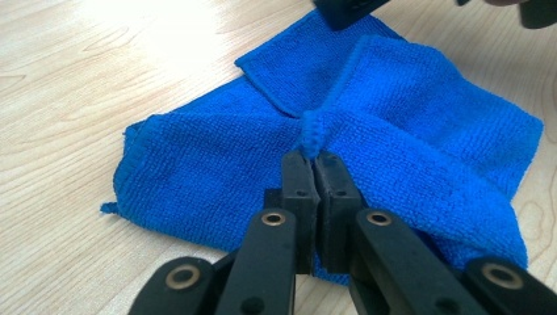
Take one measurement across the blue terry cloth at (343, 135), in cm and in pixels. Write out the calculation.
Actual span ≈ 18.5 cm
Opposite edges: (143, 121), (535, 150)
Apparent span = √((535 − 143)² + (150 − 121)²) = 393 px
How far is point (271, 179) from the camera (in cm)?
11.9
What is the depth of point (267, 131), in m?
0.118
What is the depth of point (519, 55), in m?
0.228
